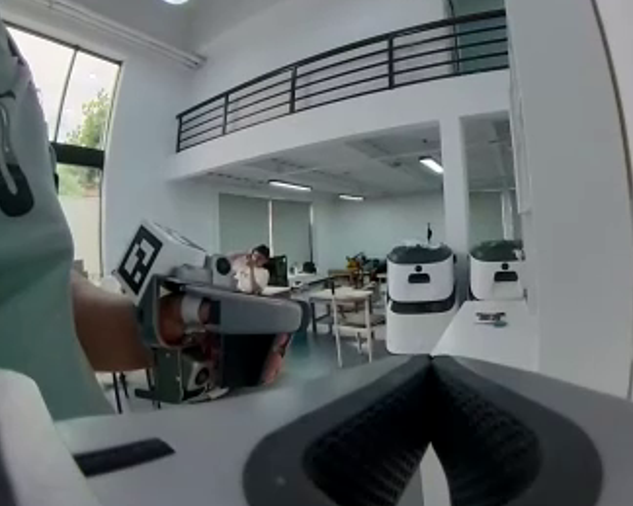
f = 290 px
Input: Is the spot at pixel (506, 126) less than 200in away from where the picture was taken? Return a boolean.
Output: true
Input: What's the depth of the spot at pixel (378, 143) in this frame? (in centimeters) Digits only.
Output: 404.8
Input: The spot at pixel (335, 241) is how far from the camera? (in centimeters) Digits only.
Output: 848.2
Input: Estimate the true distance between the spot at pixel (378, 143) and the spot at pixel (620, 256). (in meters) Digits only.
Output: 3.959
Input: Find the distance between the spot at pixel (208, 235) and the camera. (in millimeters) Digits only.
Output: 6901
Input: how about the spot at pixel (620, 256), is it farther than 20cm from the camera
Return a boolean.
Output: true
